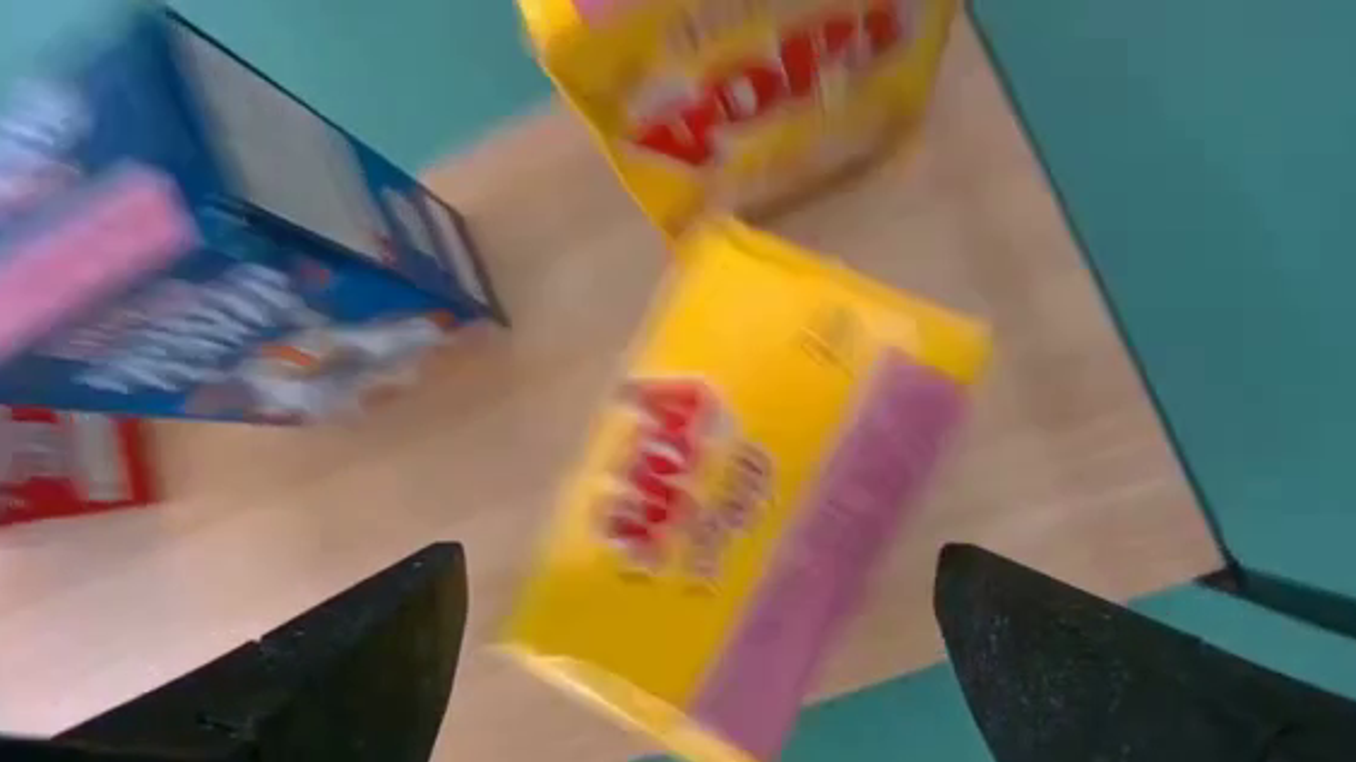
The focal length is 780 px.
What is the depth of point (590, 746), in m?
0.232
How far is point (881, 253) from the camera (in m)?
0.216
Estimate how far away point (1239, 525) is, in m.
0.229
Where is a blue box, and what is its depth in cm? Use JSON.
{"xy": [159, 253], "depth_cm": 12.7}
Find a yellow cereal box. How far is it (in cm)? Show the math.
Location: (784, 409)
Opposite edges: (632, 723), (849, 272)
Apparent span = sqrt((849 - 632)**2 + (723 - 272)**2) = 500 px
Actual span ~ 6.5 cm
Distance = focal length * actual span / apparent span = 780 * 6.5 / 500 = 10.1 cm
